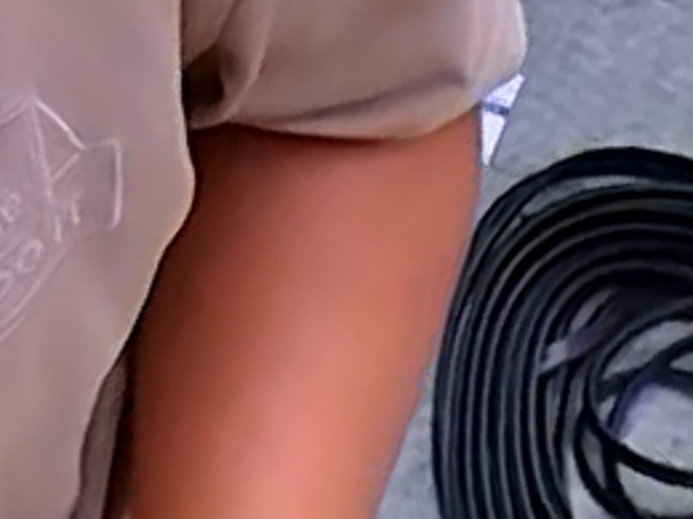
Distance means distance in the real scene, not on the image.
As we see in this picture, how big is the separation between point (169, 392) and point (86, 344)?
87mm

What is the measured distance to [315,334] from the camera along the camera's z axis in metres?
0.419

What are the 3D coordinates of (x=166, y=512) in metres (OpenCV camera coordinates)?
(-0.048, 0.068, 0.403)

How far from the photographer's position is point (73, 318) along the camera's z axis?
32.1cm

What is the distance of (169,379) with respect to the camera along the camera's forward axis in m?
0.417

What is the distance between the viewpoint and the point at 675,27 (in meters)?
1.886

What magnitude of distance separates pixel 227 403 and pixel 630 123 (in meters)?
1.425

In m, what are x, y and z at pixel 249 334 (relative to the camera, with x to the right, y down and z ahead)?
(-0.027, 0.021, 0.415)

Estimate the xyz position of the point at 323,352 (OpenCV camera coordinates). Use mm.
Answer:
(-6, 26, 418)

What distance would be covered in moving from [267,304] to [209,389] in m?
0.029

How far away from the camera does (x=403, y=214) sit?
16.92 inches

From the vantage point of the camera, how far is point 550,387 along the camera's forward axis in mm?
1644

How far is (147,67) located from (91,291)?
5.6 cm

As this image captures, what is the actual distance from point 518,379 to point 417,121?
1.270 metres

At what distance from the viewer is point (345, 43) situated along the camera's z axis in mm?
390

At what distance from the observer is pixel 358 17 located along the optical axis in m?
0.384

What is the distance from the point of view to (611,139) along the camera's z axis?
177.4cm
